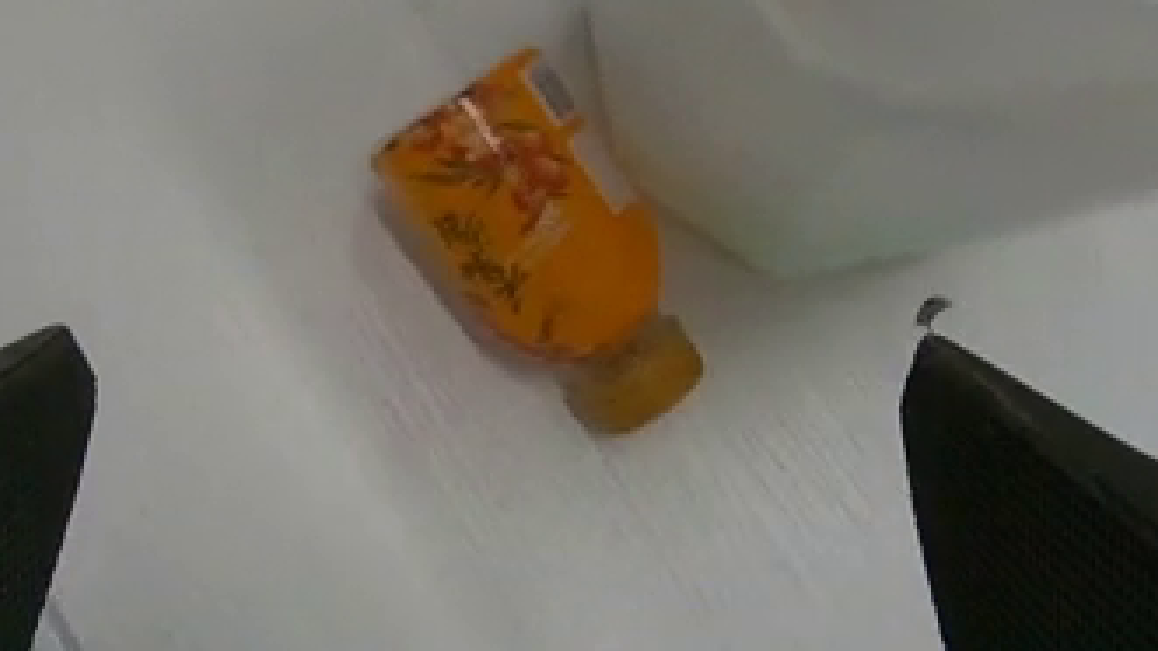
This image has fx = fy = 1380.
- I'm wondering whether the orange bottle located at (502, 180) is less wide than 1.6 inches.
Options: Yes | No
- No
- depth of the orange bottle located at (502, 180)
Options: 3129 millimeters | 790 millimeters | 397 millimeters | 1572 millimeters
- 397 millimeters
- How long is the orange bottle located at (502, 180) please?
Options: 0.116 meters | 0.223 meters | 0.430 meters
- 0.116 meters
